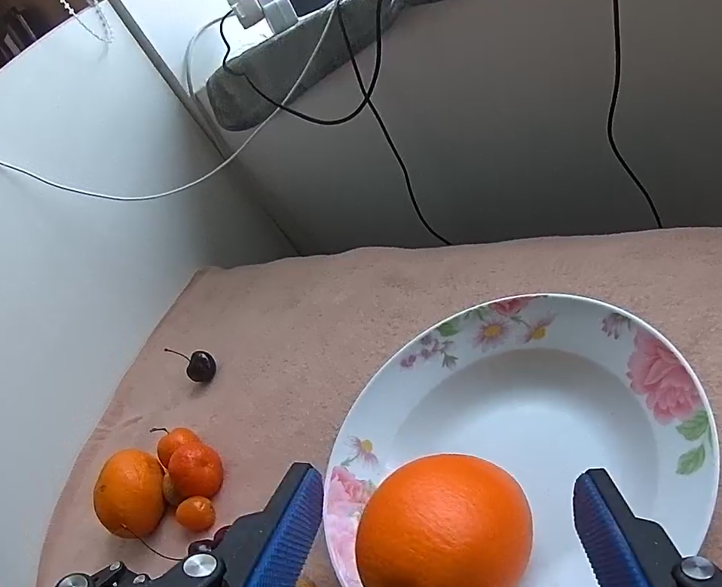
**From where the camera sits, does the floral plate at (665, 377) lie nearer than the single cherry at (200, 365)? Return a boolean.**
True

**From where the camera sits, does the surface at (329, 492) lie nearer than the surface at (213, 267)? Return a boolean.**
True

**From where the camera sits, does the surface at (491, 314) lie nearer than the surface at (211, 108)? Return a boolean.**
True

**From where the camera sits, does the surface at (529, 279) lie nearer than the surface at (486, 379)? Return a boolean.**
False

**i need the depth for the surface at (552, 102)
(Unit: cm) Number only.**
35

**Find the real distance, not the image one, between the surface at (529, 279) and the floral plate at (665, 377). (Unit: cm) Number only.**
13

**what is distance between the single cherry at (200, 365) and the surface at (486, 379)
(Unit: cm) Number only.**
27

